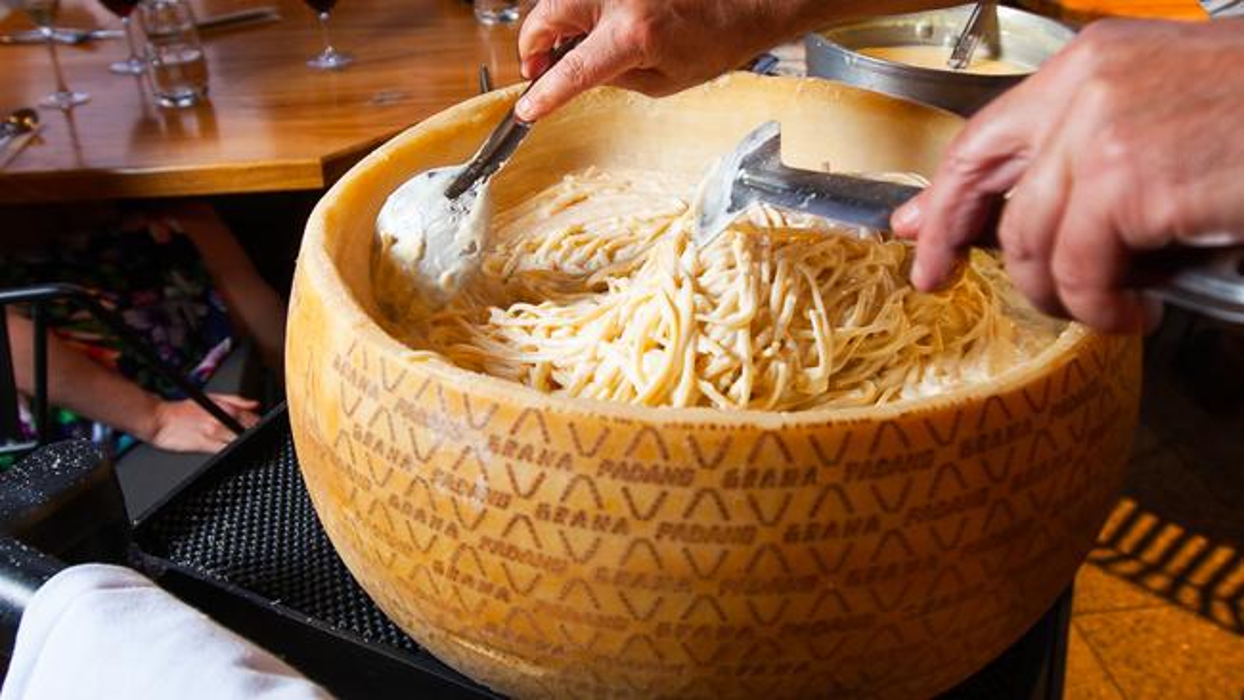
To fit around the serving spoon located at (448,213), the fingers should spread 2.1 inches.
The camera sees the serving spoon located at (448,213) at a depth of 32.0 inches.
